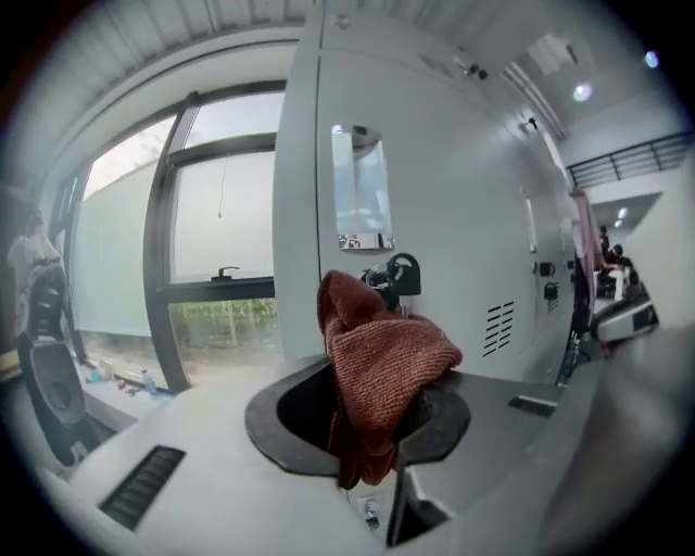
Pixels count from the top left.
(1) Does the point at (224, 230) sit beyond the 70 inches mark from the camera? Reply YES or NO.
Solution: NO
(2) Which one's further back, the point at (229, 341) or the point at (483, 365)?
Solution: point at (229, 341)
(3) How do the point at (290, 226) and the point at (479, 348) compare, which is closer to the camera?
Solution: point at (290, 226)
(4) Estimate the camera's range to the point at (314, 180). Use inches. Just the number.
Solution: 4.3
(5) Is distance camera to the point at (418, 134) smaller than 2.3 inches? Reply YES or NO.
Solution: NO
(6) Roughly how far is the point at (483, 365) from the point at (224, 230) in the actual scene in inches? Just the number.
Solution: 43.0
